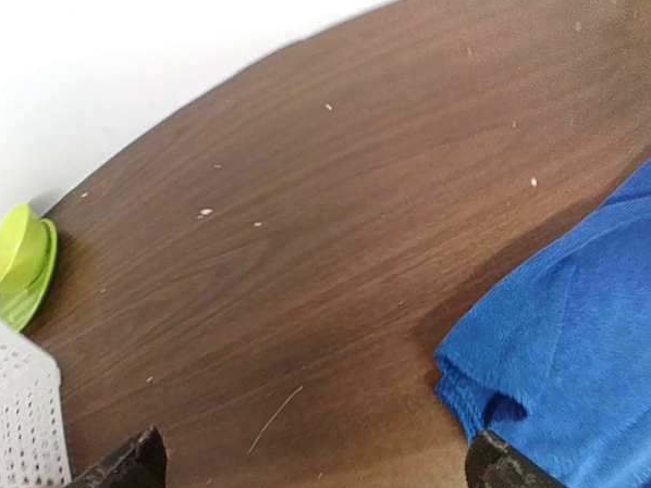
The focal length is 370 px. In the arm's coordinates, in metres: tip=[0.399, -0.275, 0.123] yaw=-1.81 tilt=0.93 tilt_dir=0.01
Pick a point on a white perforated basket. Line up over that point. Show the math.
White perforated basket: pixel (13, 389)
Going straight down, the gripper lands at: (376, 446)
Gap right in the image ≈ -0.265 m
Gap up in the image ≈ 0.013 m
Image right, in the arm's axes = (cos(yaw), sin(yaw)) = (cos(-1.81), sin(-1.81)) = (-0.237, -0.972)
Image up, in the arm's axes = (-sin(yaw), cos(yaw)) = (0.972, -0.237)
Move = gap right × image right + gap up × image up = -0.265 × (-0.237, -0.972) + 0.013 × (0.972, -0.237) = (0.075, 0.254) m
Goal = tip + move = (0.399, -0.275) + (0.075, 0.254) = (0.474, -0.021) m
Distance to move = √(0.075² + 0.254²) = 0.265 m
Lined up before moving (within 0.02 m)? 0.265 ≥ 0.02, so no
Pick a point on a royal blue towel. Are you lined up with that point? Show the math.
Royal blue towel: pixel (545, 362)
Going straight down, the gripper lands at: (376, 446)
Gap right in the image ≈ 0.092 m
Gap up in the image ≈ 0.032 m
Image right, in the arm's axes = (cos(yaw), sin(yaw)) = (cos(-1.81), sin(-1.81)) = (-0.237, -0.972)
Image up, in the arm's axes = (-sin(yaw), cos(yaw)) = (0.972, -0.237)
Move = gap right × image right + gap up × image up = 0.092 × (-0.237, -0.972) + 0.032 × (0.972, -0.237) = (0.009, -0.097) m
Goal = tip + move = (0.399, -0.275) + (0.009, -0.097) = (0.408, -0.372) m
Distance to move = √(0.009² + (-0.097)²) = 0.097 m
Lined up (within 0.02 m)? 0.097 ≥ 0.02, so no
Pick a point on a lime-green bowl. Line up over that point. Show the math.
Lime-green bowl: pixel (15, 255)
Going straight down, the gripper lands at: (376, 446)
Gap right in the image ≈ -0.348 m
Gap up in the image ≈ 0.149 m
Image right, in the arm's axes = (cos(yaw), sin(yaw)) = (cos(-1.81), sin(-1.81)) = (-0.237, -0.972)
Image up, in the arm's axes = (-sin(yaw), cos(yaw)) = (0.972, -0.237)
Move = gap right × image right + gap up × image up = -0.348 × (-0.237, -0.972) + 0.149 × (0.972, -0.237) = (0.227, 0.303) m
Goal = tip + move = (0.399, -0.275) + (0.227, 0.303) = (0.626, 0.028) m
Distance to move = √(0.227² + 0.303²) = 0.379 m
Lined up before moving (within 0.02 m)? 0.379 ≥ 0.02, so no
